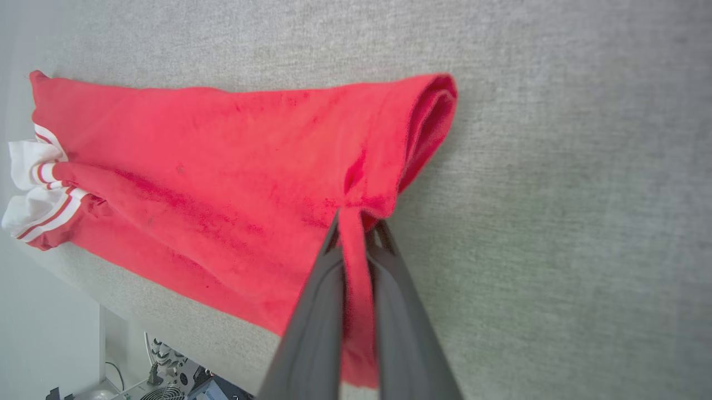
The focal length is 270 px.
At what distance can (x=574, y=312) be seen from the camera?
101 mm

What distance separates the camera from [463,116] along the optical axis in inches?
4.41

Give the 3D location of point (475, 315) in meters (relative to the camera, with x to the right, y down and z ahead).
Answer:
(0.052, 0.051, 0.115)

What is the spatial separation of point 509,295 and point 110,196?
10.04 inches

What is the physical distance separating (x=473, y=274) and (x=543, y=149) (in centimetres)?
5.7

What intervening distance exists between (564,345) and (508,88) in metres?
0.104

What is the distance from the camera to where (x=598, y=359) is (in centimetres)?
9.9

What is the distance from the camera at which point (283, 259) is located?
0.490 feet

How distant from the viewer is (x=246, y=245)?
160mm

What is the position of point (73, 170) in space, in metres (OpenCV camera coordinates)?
(-0.225, -0.021, 0.208)

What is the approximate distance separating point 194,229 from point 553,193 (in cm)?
19.1

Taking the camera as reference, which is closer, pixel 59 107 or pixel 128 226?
pixel 128 226

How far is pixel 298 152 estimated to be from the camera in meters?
0.141

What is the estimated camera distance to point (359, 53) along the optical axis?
5.10 inches

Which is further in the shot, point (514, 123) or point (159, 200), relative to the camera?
point (159, 200)

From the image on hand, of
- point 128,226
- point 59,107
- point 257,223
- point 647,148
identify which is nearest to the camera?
point 647,148

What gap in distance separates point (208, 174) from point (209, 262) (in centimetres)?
5.5

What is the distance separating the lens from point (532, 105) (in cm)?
10.2

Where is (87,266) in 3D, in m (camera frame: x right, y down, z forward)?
(-0.284, 0.074, 0.277)

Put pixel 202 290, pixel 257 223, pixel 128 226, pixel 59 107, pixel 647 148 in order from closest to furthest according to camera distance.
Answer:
1. pixel 647 148
2. pixel 257 223
3. pixel 202 290
4. pixel 128 226
5. pixel 59 107

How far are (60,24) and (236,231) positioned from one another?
0.371 m

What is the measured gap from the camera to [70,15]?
0.913ft

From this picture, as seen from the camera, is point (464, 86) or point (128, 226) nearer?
point (464, 86)
